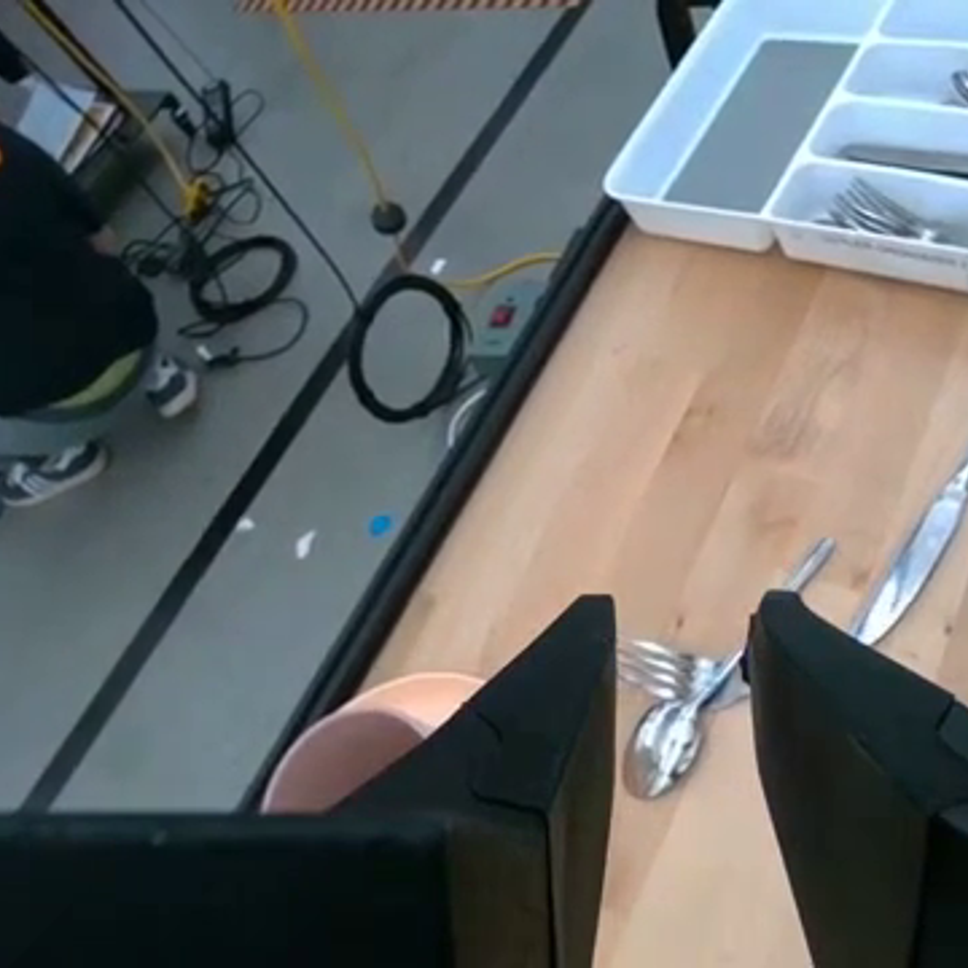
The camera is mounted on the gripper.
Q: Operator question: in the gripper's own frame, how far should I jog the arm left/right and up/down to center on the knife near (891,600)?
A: right: 140 mm; down: 149 mm
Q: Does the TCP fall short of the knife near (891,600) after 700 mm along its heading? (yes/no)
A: no
